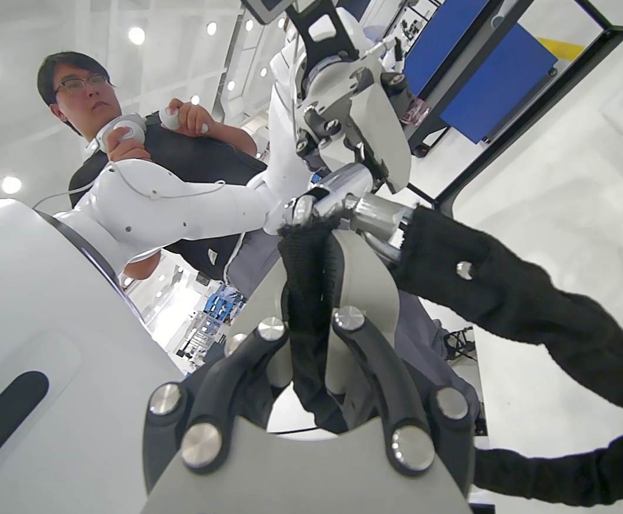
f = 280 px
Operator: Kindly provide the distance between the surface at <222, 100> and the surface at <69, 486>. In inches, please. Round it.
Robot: 256
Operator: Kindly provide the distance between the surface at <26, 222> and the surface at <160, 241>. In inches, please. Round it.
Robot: 5
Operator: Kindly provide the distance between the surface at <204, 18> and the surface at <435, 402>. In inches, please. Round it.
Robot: 226
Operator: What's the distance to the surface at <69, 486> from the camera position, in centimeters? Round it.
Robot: 19
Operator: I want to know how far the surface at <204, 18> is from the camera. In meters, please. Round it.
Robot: 4.13
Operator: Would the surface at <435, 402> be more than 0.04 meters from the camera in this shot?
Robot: yes
